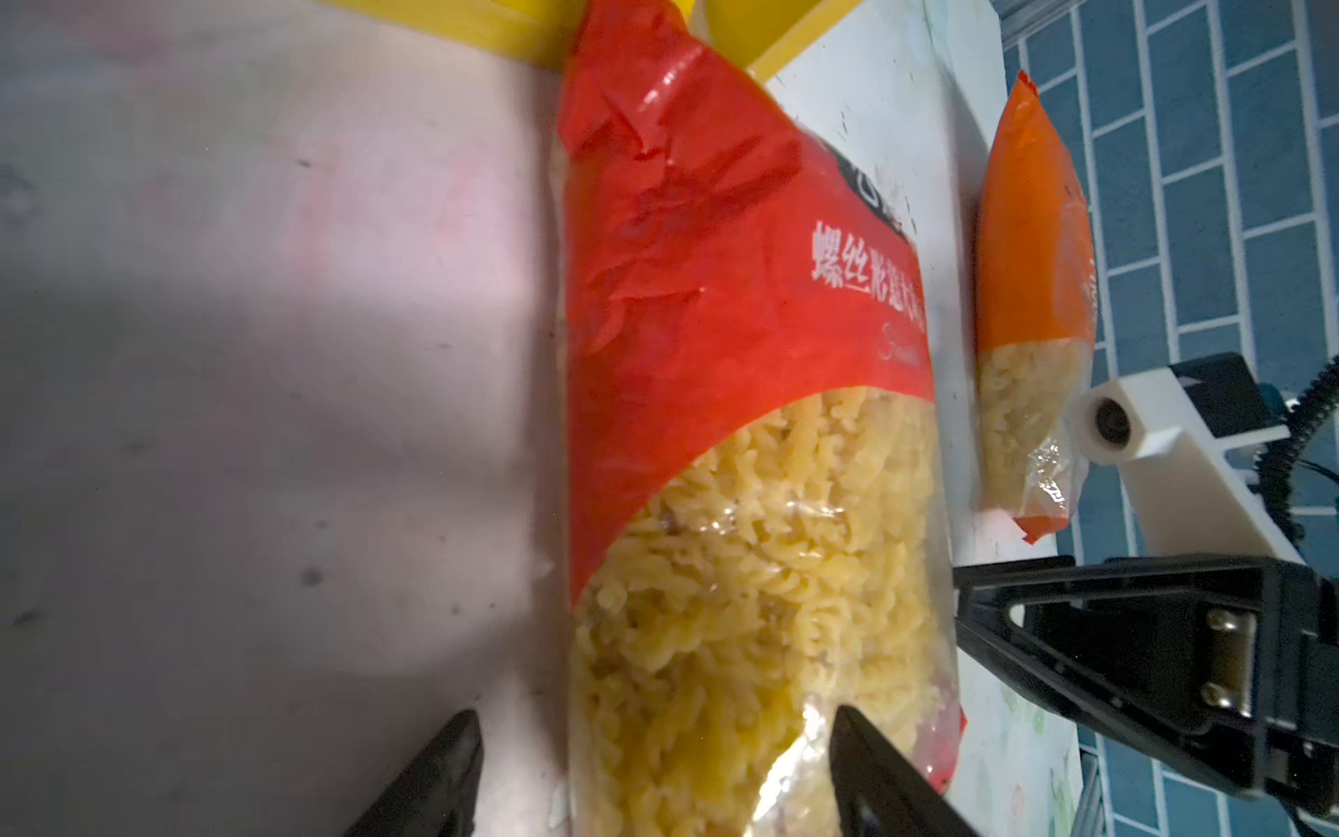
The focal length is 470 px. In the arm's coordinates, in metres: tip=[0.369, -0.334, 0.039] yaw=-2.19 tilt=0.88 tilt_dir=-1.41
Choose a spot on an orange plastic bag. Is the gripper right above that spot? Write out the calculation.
Orange plastic bag: at (1034, 236)
Going straight down, the gripper lands at: (647, 730)
Gap right in the picture ≈ 0.295 m
Gap up in the picture ≈ 0.198 m
Picture right, in the arm's axes = (cos(yaw), sin(yaw)) = (cos(-2.19), sin(-2.19)) = (-0.580, -0.814)
Picture up, in the arm's axes = (-sin(yaw), cos(yaw)) = (0.814, -0.580)
Move = gap right × picture right + gap up × picture up = 0.295 × (-0.580, -0.814) + 0.198 × (0.814, -0.580) = (-0.010, -0.355) m
Target = tip + move = (0.369, -0.334) + (-0.010, -0.355) = (0.359, -0.689) m
Length of the move = √((-0.010)² + (-0.355)²) = 0.355 m
Lined up (within 0.02 m)? 0.355 ≥ 0.02, so no
